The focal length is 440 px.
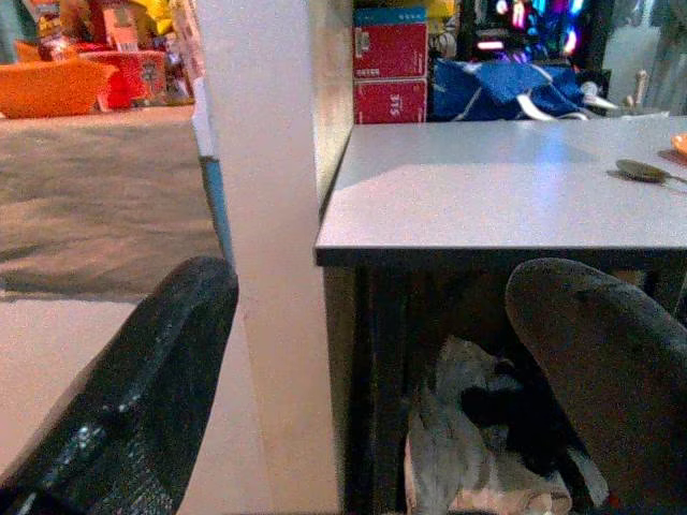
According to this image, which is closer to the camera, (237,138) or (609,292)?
(609,292)

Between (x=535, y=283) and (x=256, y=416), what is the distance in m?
0.536

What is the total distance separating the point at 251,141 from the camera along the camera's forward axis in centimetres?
40.7

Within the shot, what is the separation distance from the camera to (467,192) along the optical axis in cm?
44.6

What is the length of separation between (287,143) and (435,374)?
1.945ft

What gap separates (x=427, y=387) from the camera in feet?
2.665

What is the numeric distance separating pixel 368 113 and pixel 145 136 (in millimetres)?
610

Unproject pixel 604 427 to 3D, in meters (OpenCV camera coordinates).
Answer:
(0.045, 0.030, 0.074)

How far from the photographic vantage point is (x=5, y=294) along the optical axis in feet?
1.705

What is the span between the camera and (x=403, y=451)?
68.5 centimetres

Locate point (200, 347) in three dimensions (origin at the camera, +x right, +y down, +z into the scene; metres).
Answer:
(-0.025, 0.016, 0.076)

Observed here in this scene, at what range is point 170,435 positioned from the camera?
0.065 meters

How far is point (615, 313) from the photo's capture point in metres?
0.071

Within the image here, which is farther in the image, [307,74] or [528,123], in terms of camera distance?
[528,123]

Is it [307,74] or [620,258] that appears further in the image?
[307,74]

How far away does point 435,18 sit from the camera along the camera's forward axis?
3.530 feet
